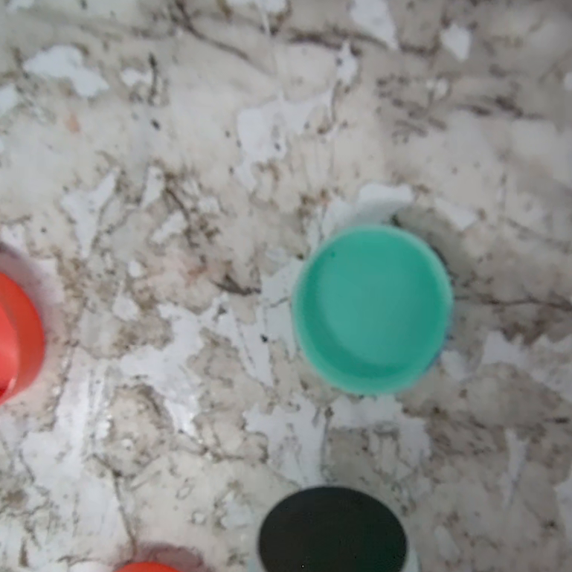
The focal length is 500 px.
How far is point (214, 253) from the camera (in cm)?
9.2
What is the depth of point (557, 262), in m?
0.09
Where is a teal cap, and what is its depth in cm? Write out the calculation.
Pixel: (371, 305)
Endpoints: (301, 274), (441, 344)
Apparent size = sqrt((441 - 301)^2 + (344 - 274)^2) = 157 px
Actual size: about 2.7 cm
Depth = focal length * actual size / apparent size = 500 * 2.7 / 157 = 8.6 cm
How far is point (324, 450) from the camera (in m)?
0.10
